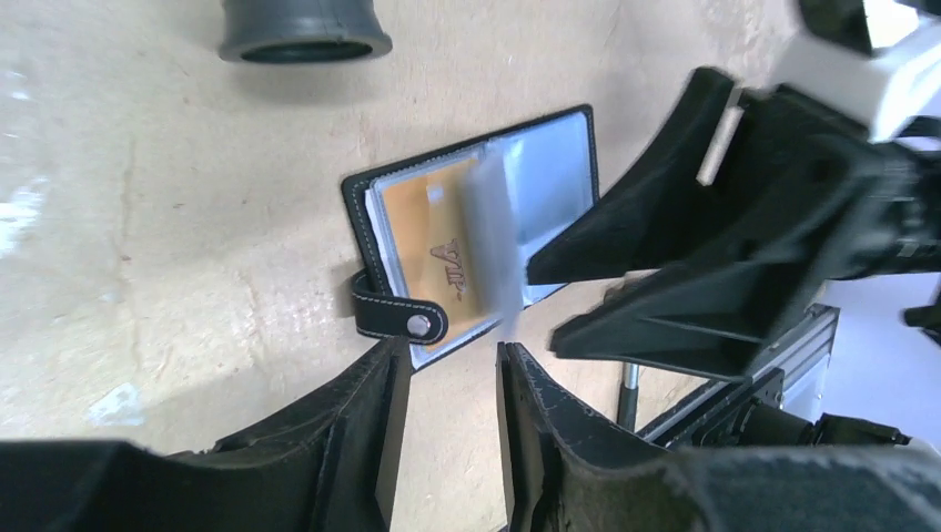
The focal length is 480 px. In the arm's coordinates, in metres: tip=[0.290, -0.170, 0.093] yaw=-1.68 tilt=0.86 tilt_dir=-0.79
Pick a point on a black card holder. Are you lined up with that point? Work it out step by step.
Black card holder: pixel (386, 313)
Where the gripper would land, going straight down: (360, 298)
Error right in the picture ≈ 0.008 m
Error up in the picture ≈ -0.006 m
Picture right, in the arm's axes = (cos(yaw), sin(yaw)) = (cos(-1.68), sin(-1.68)) = (-0.109, -0.994)
Picture up, in the arm's axes = (-sin(yaw), cos(yaw)) = (0.994, -0.109)
Move = error right × picture right + error up × picture up = 0.008 × (-0.109, -0.994) + (-0.006) × (0.994, -0.109) = (-0.007, -0.007) m
Target = tip + move = (0.290, -0.170) + (-0.007, -0.007) = (0.283, -0.177) m
Length of the move = √((-0.007)² + (-0.007)²) = 0.010 m
Lined up (within 0.02 m)? 0.010 < 0.02, so yes
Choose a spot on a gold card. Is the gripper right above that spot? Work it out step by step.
Gold card: pixel (423, 202)
Where the gripper would land, going straight down: (360, 298)
Error right in the picture ≈ 0.037 m
Error up in the picture ≈ 0.039 m
Picture right, in the arm's axes = (cos(yaw), sin(yaw)) = (cos(-1.68), sin(-1.68)) = (-0.109, -0.994)
Picture up, in the arm's axes = (-sin(yaw), cos(yaw)) = (0.994, -0.109)
Move = error right × picture right + error up × picture up = 0.037 × (-0.109, -0.994) + 0.039 × (0.994, -0.109) = (0.035, -0.041) m
Target = tip + move = (0.290, -0.170) + (0.035, -0.041) = (0.325, -0.211) m
Length of the move = √(0.035² + (-0.041)²) = 0.054 m
Lined up (within 0.02 m)? 0.054 ≥ 0.02, so no
